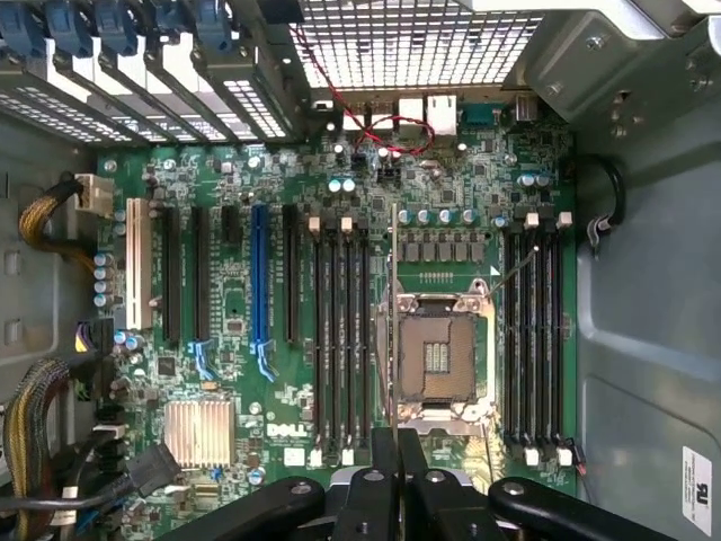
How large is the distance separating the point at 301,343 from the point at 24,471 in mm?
161

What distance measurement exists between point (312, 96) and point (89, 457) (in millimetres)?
270

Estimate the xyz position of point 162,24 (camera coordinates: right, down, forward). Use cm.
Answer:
(-8.2, -10.5, 18.2)

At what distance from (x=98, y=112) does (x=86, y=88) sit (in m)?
0.034

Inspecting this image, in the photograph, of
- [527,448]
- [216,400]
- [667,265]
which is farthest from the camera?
[216,400]

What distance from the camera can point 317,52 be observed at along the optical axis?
0.704ft

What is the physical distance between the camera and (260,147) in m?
0.300

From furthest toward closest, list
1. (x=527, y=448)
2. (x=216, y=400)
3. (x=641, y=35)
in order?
(x=216, y=400), (x=527, y=448), (x=641, y=35)

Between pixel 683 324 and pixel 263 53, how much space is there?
21.9cm

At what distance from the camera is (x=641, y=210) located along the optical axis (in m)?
0.222

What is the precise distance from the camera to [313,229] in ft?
0.916

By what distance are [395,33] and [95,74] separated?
13.8cm

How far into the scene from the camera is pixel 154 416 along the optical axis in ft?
0.995

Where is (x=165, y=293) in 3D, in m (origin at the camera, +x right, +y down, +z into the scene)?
(-0.130, 0.012, 0.294)

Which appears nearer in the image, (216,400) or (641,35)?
(641,35)

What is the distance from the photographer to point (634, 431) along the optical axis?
0.225m

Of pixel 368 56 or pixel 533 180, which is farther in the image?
pixel 533 180

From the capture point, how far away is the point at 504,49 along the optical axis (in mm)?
213

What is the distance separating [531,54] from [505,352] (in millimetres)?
177

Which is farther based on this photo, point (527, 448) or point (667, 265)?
point (527, 448)

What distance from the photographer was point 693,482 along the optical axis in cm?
18.2

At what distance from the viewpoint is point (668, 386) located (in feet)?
0.652

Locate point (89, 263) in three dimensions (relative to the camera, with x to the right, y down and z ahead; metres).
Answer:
(-0.183, -0.008, 0.298)
